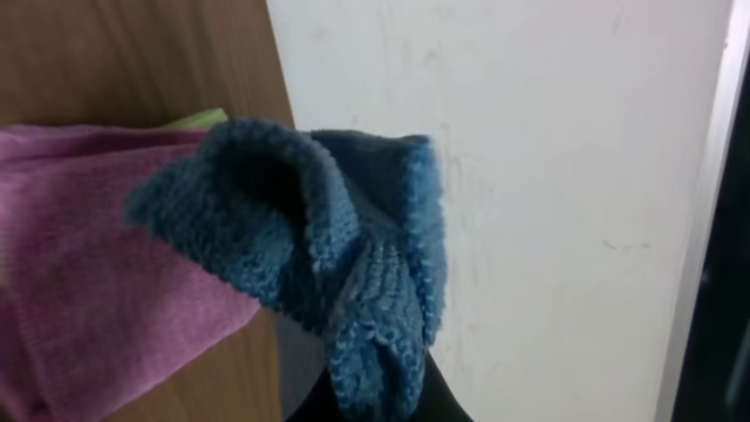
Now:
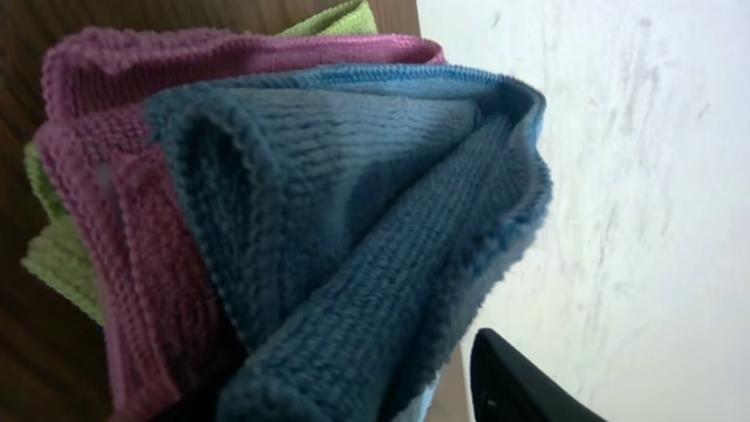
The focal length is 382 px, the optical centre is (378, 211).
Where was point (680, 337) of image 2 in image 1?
[525, 370]
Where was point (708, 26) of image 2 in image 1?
[482, 130]
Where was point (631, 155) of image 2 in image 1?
[457, 217]
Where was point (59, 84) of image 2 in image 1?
out of view
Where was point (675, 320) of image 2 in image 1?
[518, 355]
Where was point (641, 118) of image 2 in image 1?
[458, 190]
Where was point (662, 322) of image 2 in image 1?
[510, 358]
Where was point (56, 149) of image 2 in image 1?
out of view
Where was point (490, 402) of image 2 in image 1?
on the gripper
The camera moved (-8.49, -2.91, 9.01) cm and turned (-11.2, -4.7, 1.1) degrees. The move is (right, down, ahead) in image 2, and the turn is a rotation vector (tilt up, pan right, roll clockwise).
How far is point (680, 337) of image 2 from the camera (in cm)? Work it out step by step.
Match in image 1: (525, 370)
Lens distortion: small
With the camera's turn undone = (525, 370) rotated by (11.2, 4.7, -1.1) degrees = (555, 289)
Shift in x = 555 - 680 = -125 px
Pixels from centre = 555 - 378 = 177 px
Depth = (focal length * move right - pixels from centre * move ahead) / shift = (382 * (-8.49) - 177 * 9.01) / (-125) = (-3243.18 - 1594.77) / (-125) = -4837.95 / (-125) = 38.7 cm
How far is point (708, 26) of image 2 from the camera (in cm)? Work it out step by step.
Match in image 1: (482, 130)
Lens distortion: small
With the camera's turn undone = (482, 130) rotated by (11.2, 4.7, -1.1) degrees = (522, 41)
Shift in x = 522 - 708 = -186 px
Pixels from centre = 522 - 378 = 144 px
Depth = (focal length * move right - pixels from centre * move ahead) / shift = (382 * (-8.49) - 144 * 9.01) / (-186) = (-3243.18 - 1297.44) / (-186) = -4540.62 / (-186) = 24.4 cm
